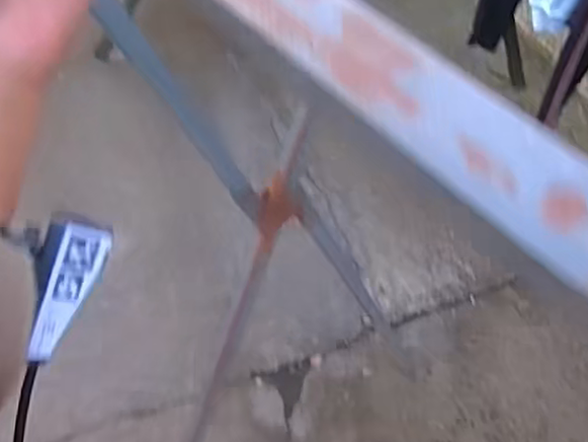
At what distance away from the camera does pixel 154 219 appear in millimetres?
1764

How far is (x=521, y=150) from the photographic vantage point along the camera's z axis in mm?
146

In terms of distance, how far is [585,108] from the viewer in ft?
7.223

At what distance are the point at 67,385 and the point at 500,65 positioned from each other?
1738 millimetres

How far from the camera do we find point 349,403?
1551 mm

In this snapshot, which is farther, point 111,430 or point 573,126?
point 573,126

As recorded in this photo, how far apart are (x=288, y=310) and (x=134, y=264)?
420 mm

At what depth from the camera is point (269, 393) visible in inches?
61.22

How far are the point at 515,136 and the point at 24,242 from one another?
0.230m

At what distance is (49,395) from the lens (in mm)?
1541

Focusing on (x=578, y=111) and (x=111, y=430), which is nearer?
(x=111, y=430)

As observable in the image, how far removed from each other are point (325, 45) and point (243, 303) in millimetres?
1584

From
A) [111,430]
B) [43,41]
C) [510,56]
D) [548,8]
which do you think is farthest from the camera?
[510,56]

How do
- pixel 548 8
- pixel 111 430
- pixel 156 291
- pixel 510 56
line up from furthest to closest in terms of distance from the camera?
pixel 510 56
pixel 156 291
pixel 111 430
pixel 548 8

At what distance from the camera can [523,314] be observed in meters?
1.688

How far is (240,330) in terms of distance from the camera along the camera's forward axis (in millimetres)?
1671

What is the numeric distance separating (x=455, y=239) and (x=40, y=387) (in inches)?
45.28

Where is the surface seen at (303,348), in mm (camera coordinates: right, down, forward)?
(23, 318, 1648)

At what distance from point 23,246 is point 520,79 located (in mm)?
2133

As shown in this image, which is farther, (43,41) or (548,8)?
(548,8)

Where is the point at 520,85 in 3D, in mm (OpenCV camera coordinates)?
(764, -456, 2177)

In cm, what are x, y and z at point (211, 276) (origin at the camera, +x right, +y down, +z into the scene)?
(-21.9, 14.6, 175.5)

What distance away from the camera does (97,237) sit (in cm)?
31.3
